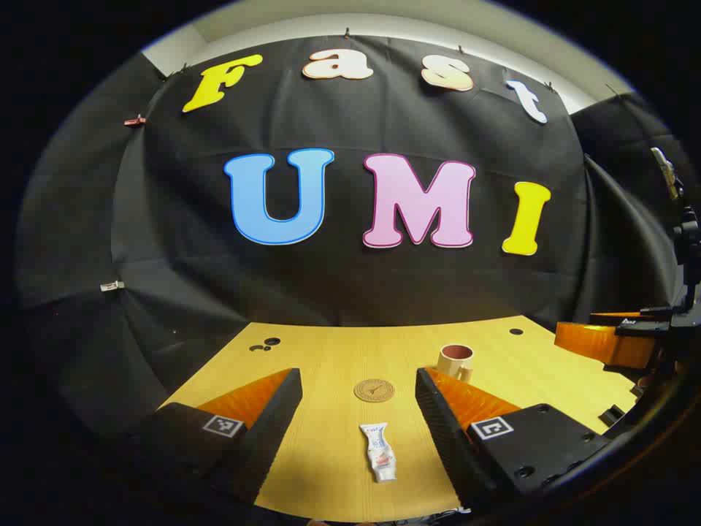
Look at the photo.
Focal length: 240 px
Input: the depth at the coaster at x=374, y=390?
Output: ~43.4 centimeters
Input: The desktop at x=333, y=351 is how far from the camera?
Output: ~61.1 centimeters
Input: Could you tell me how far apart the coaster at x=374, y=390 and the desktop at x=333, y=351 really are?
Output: ~20.5 centimeters
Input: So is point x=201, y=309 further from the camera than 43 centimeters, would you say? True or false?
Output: true
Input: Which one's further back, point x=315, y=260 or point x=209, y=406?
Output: point x=315, y=260
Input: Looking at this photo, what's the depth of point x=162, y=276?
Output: ~60.7 centimeters
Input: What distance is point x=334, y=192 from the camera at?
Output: ~65.9 centimeters
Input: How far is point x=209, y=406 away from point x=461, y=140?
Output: ~85.1 centimeters
